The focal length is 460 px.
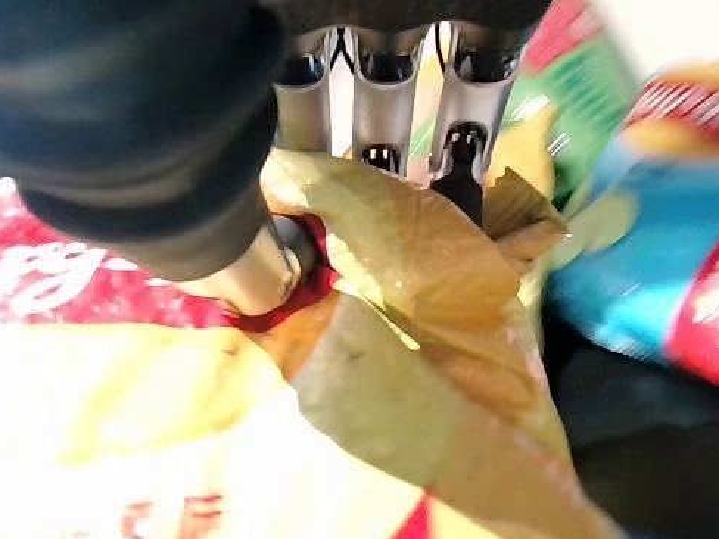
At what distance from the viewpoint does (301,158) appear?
121 mm

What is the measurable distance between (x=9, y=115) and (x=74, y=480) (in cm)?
8.8

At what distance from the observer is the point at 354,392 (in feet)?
0.344

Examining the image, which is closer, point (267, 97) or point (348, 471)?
point (267, 97)

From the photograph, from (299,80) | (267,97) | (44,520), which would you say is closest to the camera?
(267,97)

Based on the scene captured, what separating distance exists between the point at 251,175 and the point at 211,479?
6.9cm

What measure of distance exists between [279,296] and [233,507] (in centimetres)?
4.6

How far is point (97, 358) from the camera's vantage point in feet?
0.343

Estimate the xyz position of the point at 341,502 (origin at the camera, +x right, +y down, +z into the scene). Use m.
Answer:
(-0.004, 0.049, 0.097)

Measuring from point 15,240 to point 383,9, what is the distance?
10.8 cm

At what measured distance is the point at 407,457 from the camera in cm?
10.2

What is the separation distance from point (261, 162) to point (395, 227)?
51mm

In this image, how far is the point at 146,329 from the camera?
0.107 metres

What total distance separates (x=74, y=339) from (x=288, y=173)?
67mm

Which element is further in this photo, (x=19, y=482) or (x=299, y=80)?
(x=299, y=80)

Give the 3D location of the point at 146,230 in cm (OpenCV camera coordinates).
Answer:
(-3.0, -0.5, 6.2)

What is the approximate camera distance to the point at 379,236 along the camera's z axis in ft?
0.369

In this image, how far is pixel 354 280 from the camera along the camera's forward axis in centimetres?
11.1

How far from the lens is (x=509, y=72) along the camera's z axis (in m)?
0.132

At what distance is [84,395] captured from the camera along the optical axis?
0.102 metres

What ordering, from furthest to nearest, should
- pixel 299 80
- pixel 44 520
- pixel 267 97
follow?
pixel 299 80, pixel 44 520, pixel 267 97

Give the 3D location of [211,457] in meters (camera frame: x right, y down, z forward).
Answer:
(-0.033, 0.042, 0.100)
